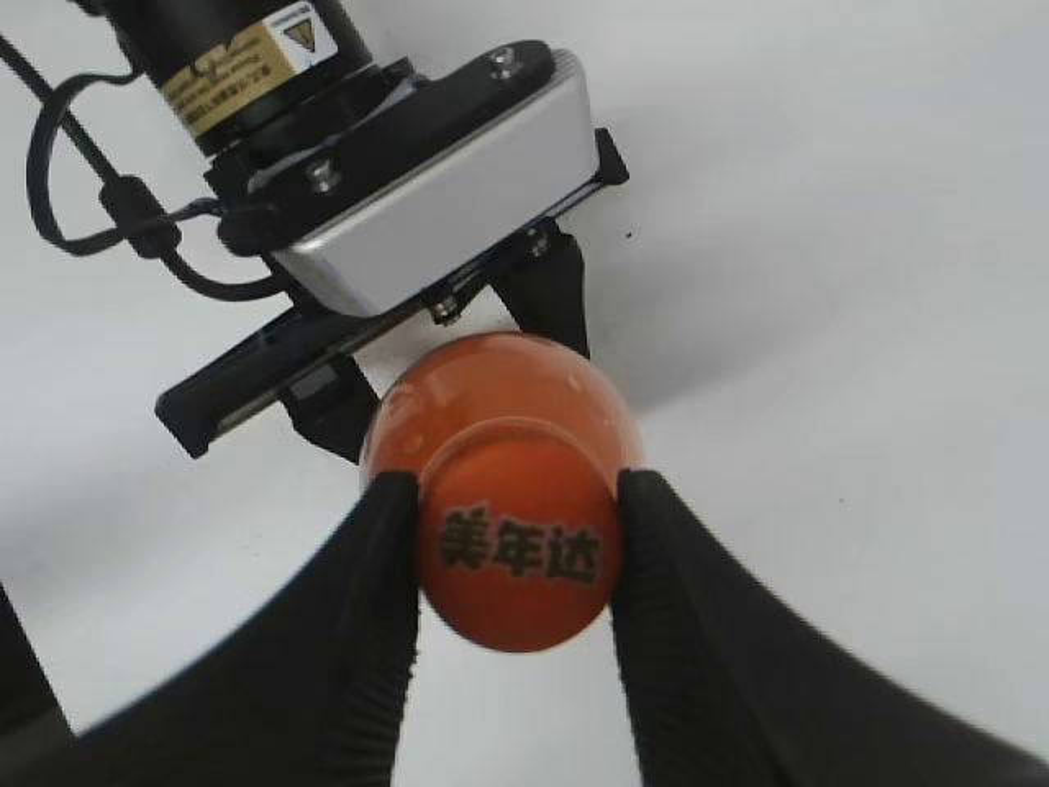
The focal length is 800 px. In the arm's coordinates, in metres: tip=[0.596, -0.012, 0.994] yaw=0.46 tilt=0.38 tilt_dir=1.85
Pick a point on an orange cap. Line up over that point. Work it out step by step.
Orange cap: at (517, 550)
Going straight down, the gripper lands at: (520, 534)
Offset right in the image ≈ -0.002 m
Offset up in the image ≈ 0.003 m
Image right, in the arm's axes = (cos(yaw), sin(yaw)) = (cos(0.46), sin(0.46)) = (0.896, 0.444)
Image up, in the arm's axes = (-sin(yaw), cos(yaw)) = (-0.444, 0.896)
Move = offset right * image right + offset up * image up = -0.002 * (0.896, 0.444) + 0.003 * (-0.444, 0.896) = (-0.003, 0.002) m
Goal = tip + move = (0.596, -0.012) + (-0.003, 0.002) = (0.593, -0.010) m
Length of the move = sqrt((-0.003)^2 + 0.002^2) = 0.004 m
Lined up before moving (within 0.02 m)? 0.004 < 0.02, so yes
